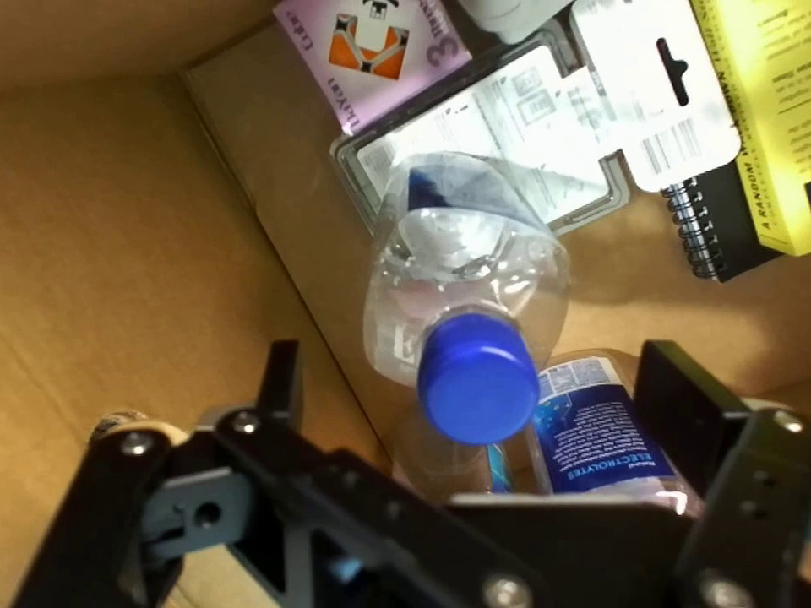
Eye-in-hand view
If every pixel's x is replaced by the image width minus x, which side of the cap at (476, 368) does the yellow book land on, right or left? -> Left
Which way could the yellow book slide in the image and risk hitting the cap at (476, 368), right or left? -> Left
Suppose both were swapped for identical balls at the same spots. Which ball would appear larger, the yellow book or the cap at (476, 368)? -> The cap
